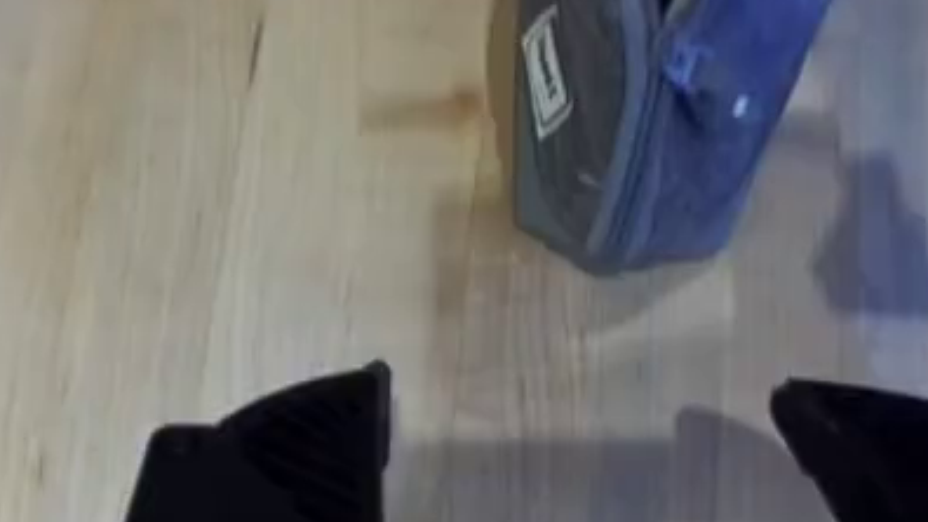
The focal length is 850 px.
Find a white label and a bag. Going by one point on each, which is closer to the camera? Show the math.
White label: at (543, 62), depth ≈ 28.2 cm
Bag: at (651, 78), depth ≈ 23.7 cm
Compare the depths: 23.7 < 28.2
Closer: bag
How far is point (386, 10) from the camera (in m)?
0.336
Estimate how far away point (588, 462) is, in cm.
29.2
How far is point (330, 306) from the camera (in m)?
0.311
